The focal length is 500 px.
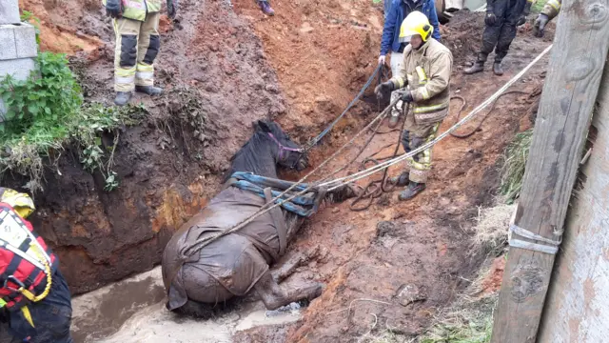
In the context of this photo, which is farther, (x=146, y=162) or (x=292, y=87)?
(x=292, y=87)

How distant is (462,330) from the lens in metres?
2.95

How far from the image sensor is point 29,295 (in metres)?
3.02

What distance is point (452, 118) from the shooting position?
6961 mm

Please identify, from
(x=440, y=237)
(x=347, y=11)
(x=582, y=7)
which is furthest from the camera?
(x=347, y=11)

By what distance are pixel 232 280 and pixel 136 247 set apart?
1527mm

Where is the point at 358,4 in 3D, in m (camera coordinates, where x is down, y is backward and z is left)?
(-3.01, -8.98, -0.97)

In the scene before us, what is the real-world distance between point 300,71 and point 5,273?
17.7 ft

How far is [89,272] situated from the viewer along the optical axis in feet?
17.1

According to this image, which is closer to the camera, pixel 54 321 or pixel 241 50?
pixel 54 321

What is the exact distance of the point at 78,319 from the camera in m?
4.89

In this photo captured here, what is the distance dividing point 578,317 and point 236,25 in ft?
22.0

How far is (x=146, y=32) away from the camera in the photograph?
5746mm

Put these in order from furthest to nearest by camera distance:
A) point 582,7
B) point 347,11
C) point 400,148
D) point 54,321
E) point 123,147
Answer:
point 347,11 → point 400,148 → point 123,147 → point 54,321 → point 582,7

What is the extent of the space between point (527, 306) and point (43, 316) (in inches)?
112

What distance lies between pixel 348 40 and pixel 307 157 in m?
2.40

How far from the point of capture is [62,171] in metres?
4.88

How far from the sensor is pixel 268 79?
723 cm

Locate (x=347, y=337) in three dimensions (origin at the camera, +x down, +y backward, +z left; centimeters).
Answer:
(119, -356, -31)

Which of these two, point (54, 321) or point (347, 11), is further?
point (347, 11)

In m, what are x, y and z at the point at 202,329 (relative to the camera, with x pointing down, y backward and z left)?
(1.47, -4.64, 0.95)

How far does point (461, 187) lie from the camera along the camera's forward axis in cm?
525

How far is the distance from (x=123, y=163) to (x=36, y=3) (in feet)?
7.91
